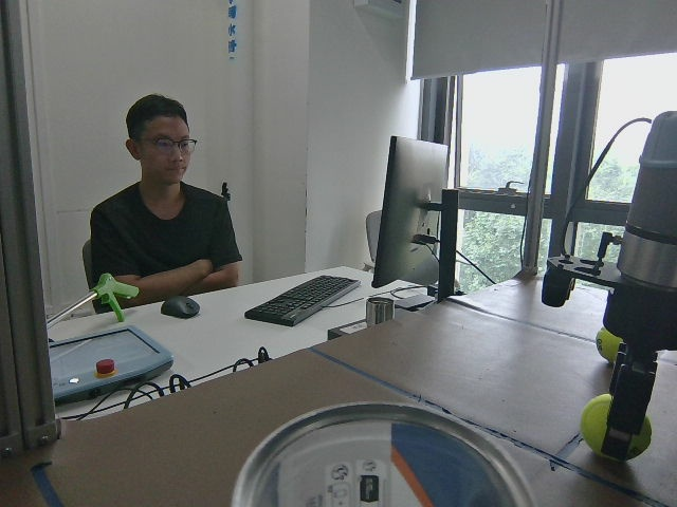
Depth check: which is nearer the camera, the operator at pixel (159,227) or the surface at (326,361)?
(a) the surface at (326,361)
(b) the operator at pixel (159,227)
a
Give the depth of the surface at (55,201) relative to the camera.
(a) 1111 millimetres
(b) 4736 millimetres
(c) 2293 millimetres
c
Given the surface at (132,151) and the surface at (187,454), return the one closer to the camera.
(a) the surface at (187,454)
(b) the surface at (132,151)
a
